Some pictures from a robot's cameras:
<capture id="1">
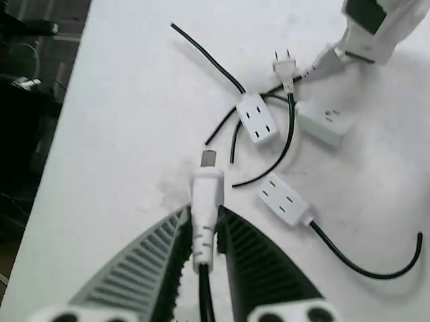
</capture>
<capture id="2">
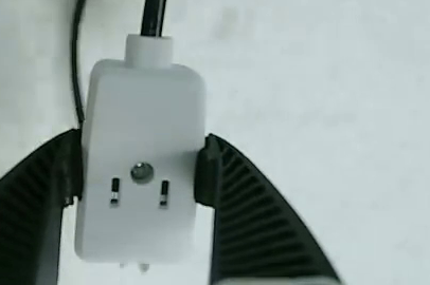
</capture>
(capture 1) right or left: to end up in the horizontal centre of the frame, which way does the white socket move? Left
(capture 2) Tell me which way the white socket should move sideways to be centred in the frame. Right
